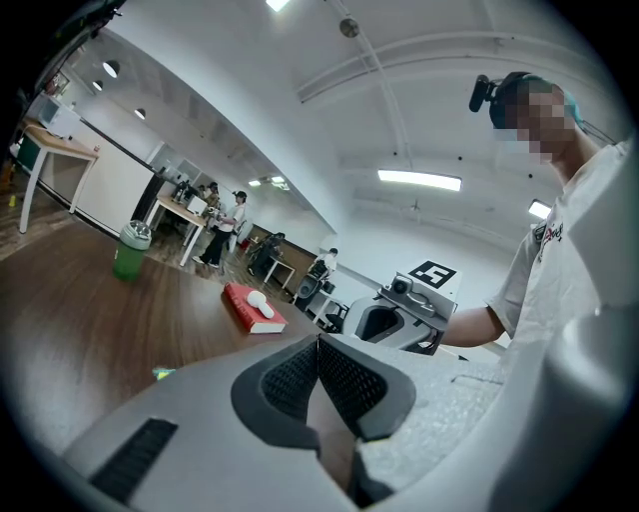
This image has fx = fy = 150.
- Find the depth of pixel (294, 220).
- 5270 millimetres
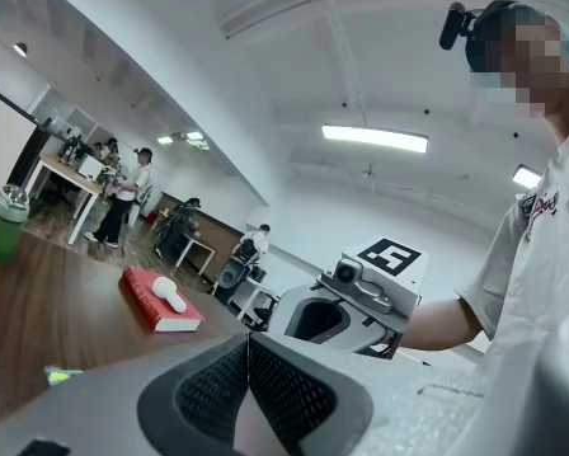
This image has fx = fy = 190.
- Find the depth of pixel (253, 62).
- 2483 millimetres
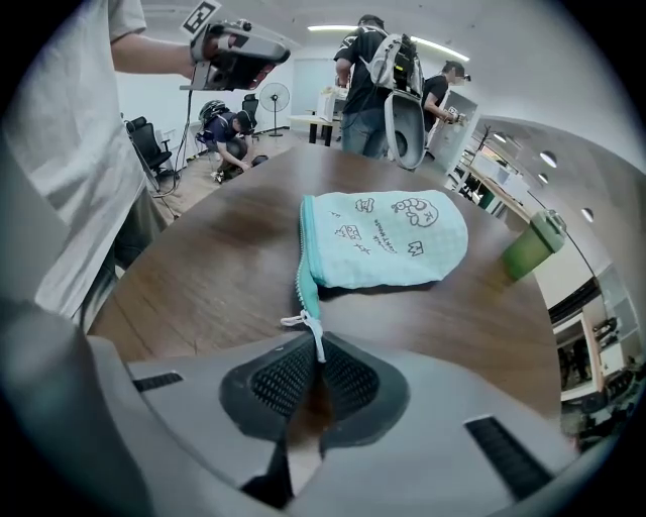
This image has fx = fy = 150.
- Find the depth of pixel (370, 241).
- 167 millimetres
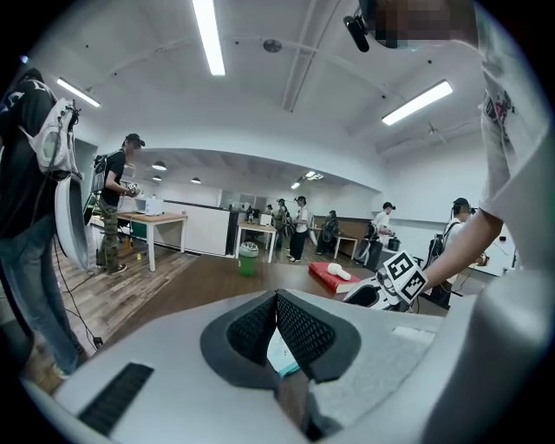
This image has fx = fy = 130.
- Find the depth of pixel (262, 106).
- 2362 millimetres
